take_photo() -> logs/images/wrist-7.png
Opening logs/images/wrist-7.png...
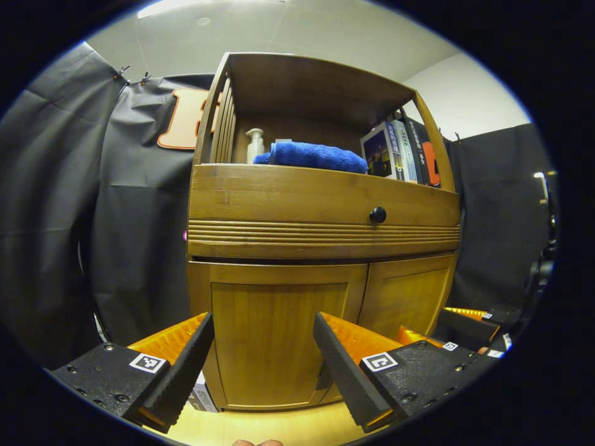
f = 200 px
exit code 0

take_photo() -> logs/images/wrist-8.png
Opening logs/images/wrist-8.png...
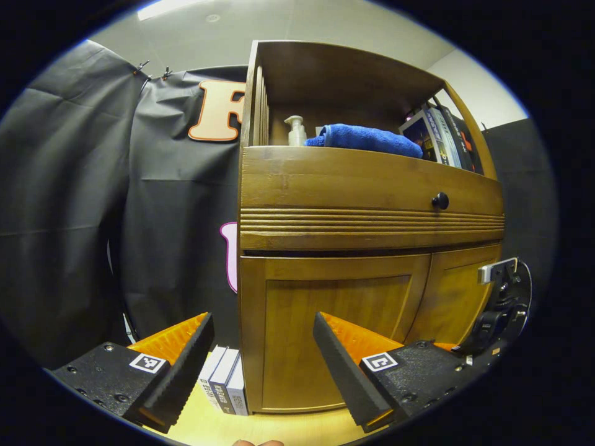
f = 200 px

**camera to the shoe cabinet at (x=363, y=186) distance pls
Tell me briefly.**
Somewhere near 243 millimetres.

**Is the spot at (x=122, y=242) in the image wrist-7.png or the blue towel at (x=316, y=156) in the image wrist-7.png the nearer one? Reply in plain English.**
Going with the blue towel at (x=316, y=156) in the image wrist-7.png.

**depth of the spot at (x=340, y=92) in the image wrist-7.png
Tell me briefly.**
Close to 487 millimetres.

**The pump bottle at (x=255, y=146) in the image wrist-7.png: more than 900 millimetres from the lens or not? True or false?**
false

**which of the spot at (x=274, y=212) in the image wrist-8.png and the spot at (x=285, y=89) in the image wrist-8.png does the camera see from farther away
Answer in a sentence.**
The spot at (x=285, y=89) in the image wrist-8.png is further away.

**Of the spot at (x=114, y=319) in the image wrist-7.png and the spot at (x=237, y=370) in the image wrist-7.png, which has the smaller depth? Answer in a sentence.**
Pretty sure it's the spot at (x=237, y=370) in the image wrist-7.png.

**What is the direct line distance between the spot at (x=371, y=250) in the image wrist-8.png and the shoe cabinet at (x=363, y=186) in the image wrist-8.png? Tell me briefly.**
About 95 millimetres apart.

